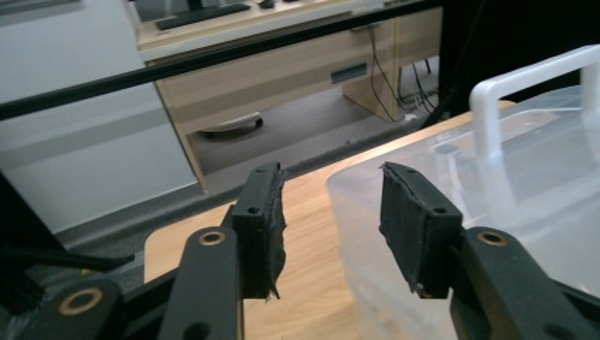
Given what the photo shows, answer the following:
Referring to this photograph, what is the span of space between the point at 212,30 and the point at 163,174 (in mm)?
688

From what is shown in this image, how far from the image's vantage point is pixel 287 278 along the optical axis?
1.315 feet

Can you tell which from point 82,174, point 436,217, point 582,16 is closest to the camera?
point 436,217

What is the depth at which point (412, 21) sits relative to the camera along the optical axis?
160.8 centimetres

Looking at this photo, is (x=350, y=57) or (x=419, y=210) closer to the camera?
(x=419, y=210)

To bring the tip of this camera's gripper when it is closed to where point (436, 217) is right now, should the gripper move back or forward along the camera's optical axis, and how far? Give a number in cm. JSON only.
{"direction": "back", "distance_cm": 4.1}

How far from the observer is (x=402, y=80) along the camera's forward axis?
2.082 meters

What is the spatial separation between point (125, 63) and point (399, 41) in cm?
131.5

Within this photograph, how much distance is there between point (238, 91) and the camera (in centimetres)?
141.8

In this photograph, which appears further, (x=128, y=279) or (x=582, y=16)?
(x=128, y=279)

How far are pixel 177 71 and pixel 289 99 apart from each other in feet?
2.170

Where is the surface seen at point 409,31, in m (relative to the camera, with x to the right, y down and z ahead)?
(0.589, -0.732, 1.630)

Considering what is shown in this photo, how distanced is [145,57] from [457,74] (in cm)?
138.5

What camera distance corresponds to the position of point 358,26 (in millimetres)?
1134

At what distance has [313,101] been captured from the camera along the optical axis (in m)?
2.253

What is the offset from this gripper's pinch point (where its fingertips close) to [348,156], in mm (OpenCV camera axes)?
(252, -72, 1519)

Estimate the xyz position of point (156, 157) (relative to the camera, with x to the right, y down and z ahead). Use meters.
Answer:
(-0.650, -0.049, 1.387)

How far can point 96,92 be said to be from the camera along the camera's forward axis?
2.992 feet

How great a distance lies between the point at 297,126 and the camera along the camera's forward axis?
77.63 inches

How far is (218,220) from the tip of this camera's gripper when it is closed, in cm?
42.8

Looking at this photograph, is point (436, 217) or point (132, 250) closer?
point (436, 217)

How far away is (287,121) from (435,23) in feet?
3.361

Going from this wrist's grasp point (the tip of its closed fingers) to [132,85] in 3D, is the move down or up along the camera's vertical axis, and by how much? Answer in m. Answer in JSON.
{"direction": "up", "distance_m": 0.264}

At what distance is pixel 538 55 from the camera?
1.125 metres

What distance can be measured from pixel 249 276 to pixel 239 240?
0.035ft

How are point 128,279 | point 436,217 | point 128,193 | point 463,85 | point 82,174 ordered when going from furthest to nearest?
point 463,85, point 128,193, point 82,174, point 128,279, point 436,217

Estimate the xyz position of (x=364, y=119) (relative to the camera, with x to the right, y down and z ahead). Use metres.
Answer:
(0.407, -0.307, 1.921)
